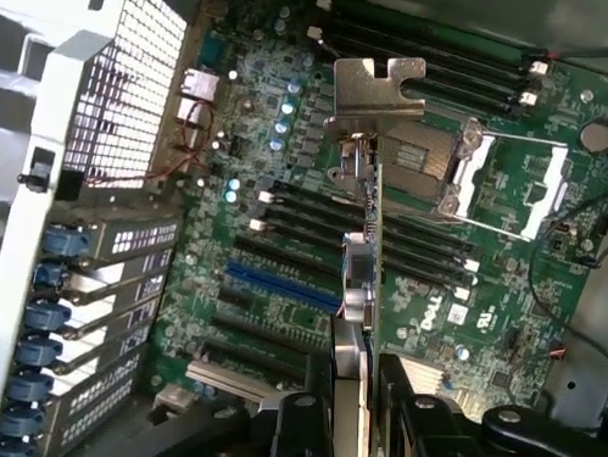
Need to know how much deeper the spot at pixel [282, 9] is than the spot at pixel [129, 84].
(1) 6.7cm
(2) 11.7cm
1
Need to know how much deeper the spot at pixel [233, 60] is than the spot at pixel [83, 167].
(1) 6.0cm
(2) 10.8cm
2
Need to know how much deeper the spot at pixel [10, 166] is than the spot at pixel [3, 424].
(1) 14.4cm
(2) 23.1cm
1
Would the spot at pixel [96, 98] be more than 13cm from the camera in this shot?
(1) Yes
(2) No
1
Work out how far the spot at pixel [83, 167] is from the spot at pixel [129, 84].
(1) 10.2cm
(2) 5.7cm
2
